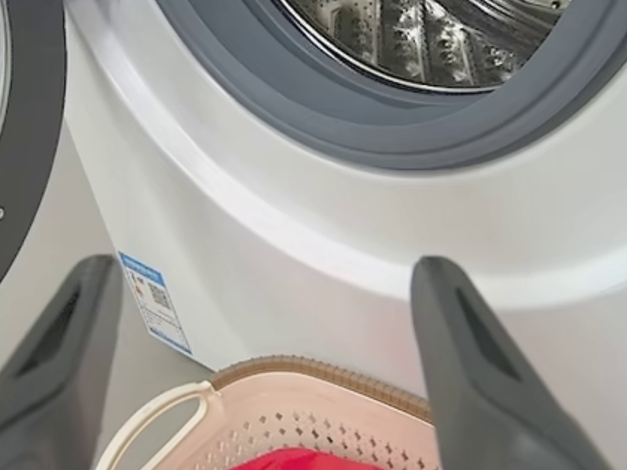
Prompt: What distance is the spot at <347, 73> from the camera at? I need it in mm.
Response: 453

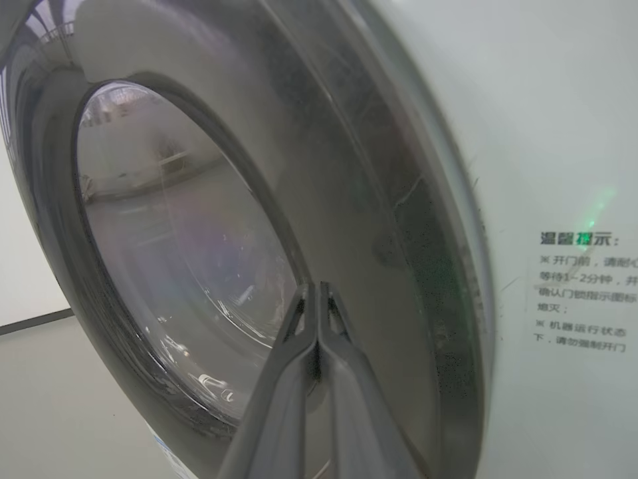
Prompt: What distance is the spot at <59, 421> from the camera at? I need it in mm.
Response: 779

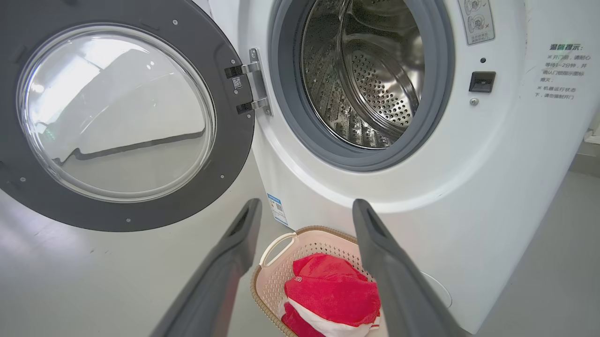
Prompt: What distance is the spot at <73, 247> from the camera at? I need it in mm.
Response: 874

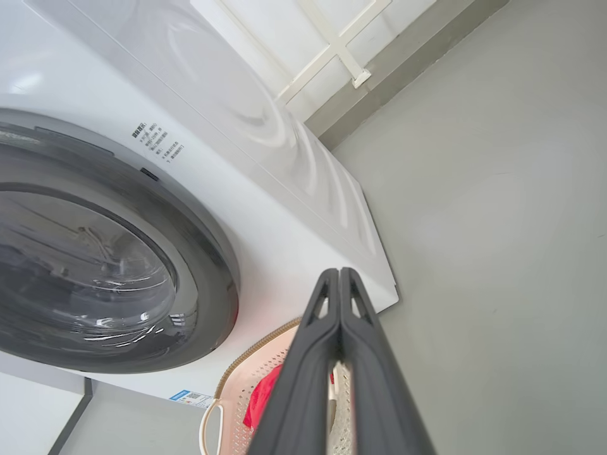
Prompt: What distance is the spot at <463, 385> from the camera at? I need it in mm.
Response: 405

